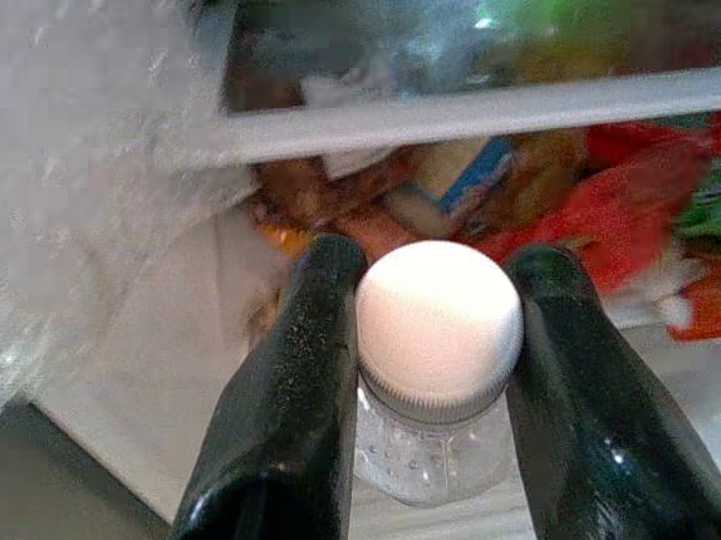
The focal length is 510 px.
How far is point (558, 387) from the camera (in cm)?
6.5
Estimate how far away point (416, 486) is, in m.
0.11
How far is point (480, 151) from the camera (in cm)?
41.4
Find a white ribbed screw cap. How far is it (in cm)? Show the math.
Pixel: (437, 308)
Endpoints: (439, 241), (439, 422)
Size in the image = 422 - 241 = 181 px
True size ~ 3.0 cm
Depth = focal length * true size / size in the image = 510 * 3.0 / 181 = 8.5 cm
